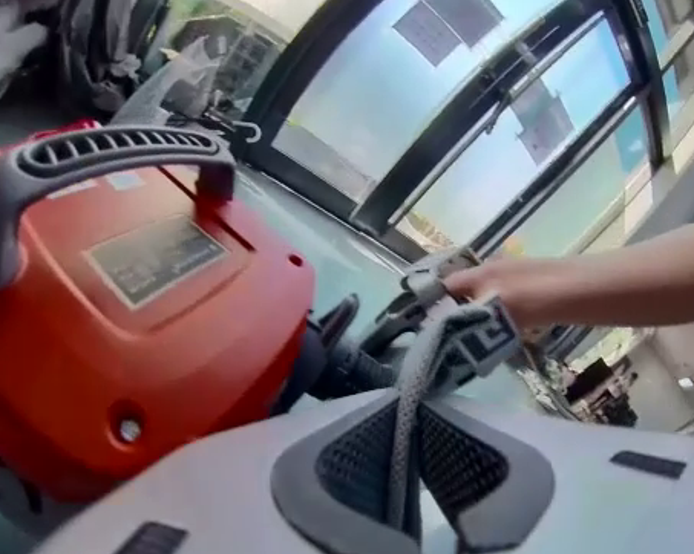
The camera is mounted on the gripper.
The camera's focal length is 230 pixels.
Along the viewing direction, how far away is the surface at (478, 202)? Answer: 128.6 centimetres
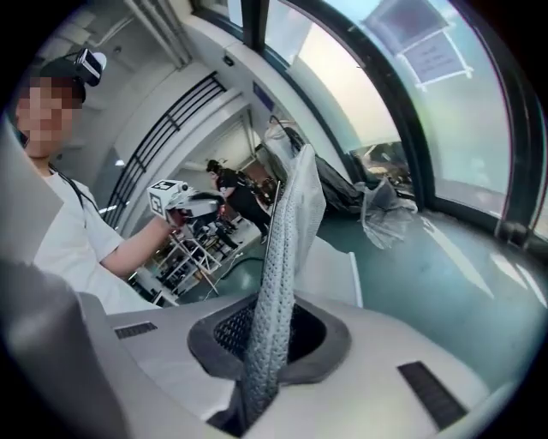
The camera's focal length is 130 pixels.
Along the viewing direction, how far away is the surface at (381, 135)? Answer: 83.7 centimetres
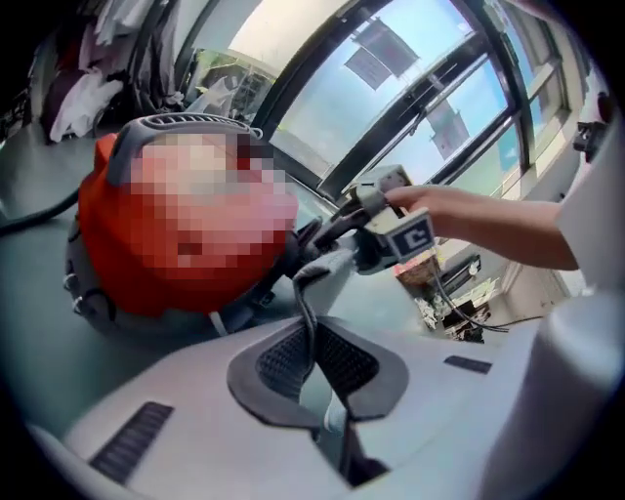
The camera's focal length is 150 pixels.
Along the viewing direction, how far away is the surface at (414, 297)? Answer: 151.5 centimetres
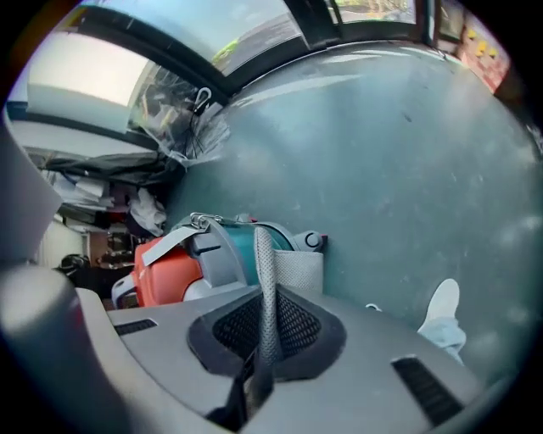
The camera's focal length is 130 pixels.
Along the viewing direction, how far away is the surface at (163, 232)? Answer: 110.8 centimetres
